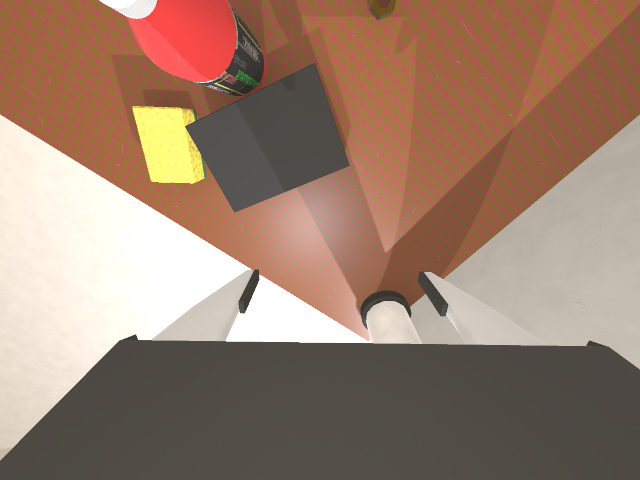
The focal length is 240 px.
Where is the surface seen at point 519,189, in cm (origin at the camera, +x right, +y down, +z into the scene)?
(29.7, -7.5, 36.4)

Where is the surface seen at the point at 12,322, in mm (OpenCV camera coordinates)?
(-1603, 430, 1276)

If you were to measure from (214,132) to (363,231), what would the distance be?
24.7 cm

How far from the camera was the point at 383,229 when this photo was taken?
1.284 feet

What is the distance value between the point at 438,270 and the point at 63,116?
1.945ft

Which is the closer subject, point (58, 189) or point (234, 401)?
point (234, 401)

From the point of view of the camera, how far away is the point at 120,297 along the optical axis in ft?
3.967

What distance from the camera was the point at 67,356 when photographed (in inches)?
54.45

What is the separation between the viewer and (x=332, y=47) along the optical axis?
29.2 centimetres

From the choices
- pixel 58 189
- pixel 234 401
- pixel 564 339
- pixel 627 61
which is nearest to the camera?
pixel 234 401

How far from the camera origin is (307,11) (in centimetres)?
27.8

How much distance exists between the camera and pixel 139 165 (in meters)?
0.349

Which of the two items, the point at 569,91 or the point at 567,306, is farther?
the point at 567,306

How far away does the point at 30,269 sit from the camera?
1.140 metres

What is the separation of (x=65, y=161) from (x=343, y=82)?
1189 mm

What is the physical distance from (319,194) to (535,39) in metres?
0.315

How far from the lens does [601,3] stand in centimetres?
27.5

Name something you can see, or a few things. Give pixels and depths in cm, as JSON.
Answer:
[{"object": "nut", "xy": [381, 11], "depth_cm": 26.7}, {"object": "box", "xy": [271, 140], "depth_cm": 26.0}, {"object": "bottle", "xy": [197, 42], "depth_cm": 16.3}, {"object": "sponge", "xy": [169, 144], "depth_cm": 30.0}]
